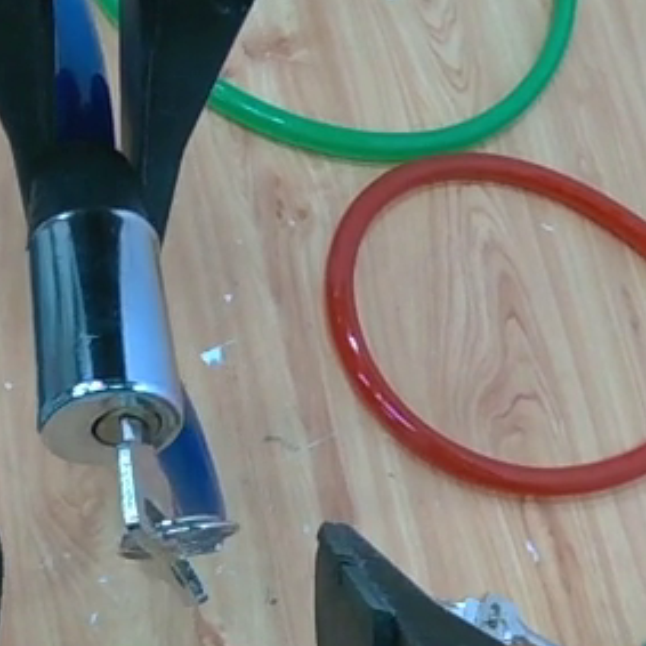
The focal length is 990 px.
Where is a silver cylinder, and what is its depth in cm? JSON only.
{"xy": [103, 343], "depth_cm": 15.9}
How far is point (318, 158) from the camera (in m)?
0.460
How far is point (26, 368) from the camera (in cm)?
39.0
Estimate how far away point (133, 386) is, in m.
0.156
